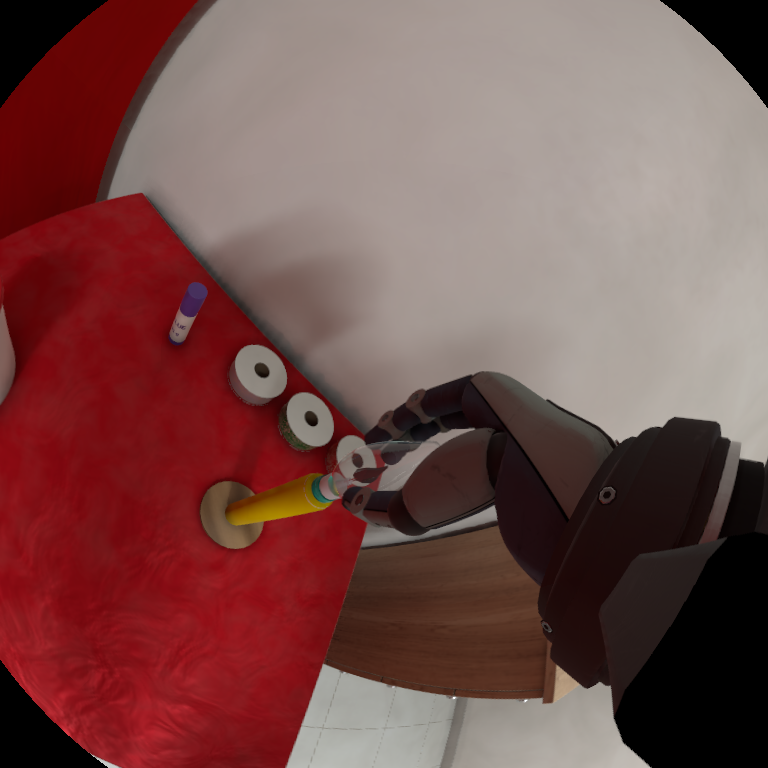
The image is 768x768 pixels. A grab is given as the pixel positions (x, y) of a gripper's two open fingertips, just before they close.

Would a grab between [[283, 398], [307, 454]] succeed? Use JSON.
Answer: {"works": true}

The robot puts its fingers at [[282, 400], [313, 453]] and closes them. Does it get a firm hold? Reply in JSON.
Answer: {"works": true}

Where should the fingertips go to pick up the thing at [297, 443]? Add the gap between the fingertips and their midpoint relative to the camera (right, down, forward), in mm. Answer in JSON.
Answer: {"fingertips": [[287, 398], [319, 448]], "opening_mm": 90, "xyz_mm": [-122, 60, 415]}

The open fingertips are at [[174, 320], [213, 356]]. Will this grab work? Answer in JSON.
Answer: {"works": false, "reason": "misses"}

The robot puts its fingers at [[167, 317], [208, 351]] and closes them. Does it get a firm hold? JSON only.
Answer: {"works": false, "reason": "misses"}

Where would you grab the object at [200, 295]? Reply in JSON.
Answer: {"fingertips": [[173, 299], [205, 314]]}

